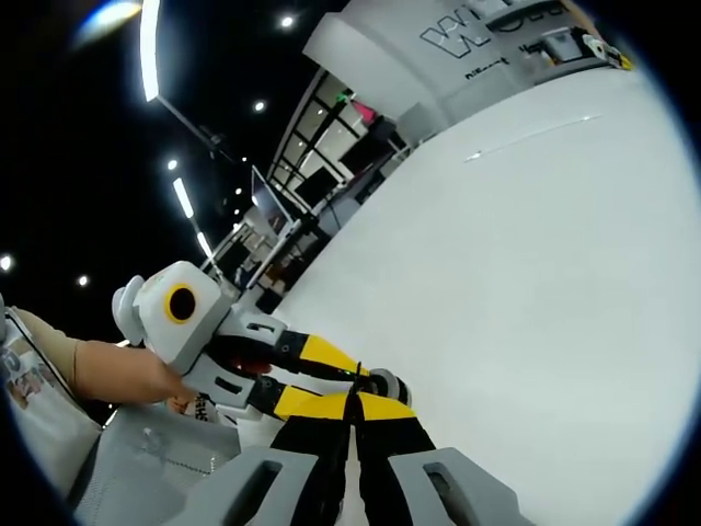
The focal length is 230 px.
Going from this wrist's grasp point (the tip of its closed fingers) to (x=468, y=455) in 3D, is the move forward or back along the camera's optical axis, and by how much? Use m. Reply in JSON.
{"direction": "back", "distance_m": 0.048}

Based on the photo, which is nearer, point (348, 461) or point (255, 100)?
point (348, 461)

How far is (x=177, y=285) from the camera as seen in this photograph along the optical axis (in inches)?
4.79

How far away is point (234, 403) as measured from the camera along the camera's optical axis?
0.12 metres

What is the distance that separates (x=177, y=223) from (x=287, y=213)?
3459 millimetres

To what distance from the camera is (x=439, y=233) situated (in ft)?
0.85

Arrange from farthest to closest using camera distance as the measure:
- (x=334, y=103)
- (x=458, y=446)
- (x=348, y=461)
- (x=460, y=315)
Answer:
(x=334, y=103) → (x=460, y=315) → (x=348, y=461) → (x=458, y=446)

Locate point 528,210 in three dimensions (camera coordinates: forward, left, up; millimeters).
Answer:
(161, -161, 62)

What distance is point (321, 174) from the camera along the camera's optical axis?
7.919 ft

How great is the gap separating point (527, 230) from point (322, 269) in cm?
44.6

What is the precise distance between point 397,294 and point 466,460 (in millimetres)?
194

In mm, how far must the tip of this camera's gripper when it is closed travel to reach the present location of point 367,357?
71

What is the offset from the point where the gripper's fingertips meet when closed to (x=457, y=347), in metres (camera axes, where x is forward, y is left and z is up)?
(0.010, -0.064, 0.017)

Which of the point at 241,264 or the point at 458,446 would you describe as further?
the point at 241,264

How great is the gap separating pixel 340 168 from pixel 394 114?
1765 millimetres

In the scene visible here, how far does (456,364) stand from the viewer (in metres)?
0.13

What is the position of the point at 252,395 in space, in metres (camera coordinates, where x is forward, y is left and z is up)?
(0.122, 0.063, -0.073)

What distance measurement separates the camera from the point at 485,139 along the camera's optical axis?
374mm

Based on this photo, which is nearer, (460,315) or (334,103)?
(460,315)

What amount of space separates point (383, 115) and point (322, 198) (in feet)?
3.65

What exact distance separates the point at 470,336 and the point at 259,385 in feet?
0.46

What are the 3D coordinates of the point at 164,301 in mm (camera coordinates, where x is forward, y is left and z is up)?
(112, 120, -15)

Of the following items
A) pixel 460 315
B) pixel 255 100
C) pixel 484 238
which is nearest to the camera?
pixel 460 315

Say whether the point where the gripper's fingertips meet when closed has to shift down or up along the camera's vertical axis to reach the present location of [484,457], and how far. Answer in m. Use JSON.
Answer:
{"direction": "down", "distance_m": 0.022}

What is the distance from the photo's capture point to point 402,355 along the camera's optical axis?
167 mm

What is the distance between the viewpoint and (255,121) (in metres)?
2.53

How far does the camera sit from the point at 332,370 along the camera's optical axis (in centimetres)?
14.9
